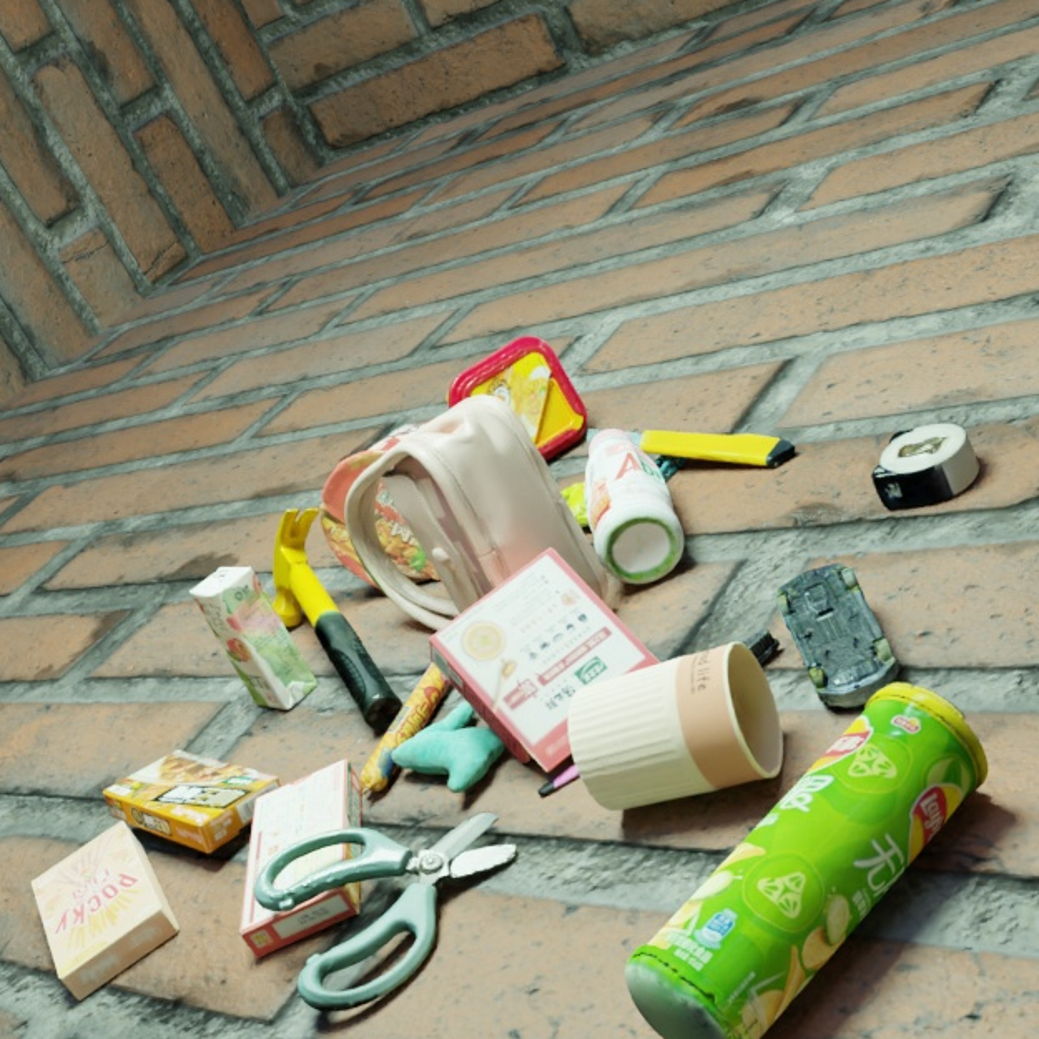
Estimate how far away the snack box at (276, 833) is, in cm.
105.2
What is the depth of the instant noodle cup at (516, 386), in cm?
150.5
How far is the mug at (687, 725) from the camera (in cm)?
93.2
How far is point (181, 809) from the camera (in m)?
1.167
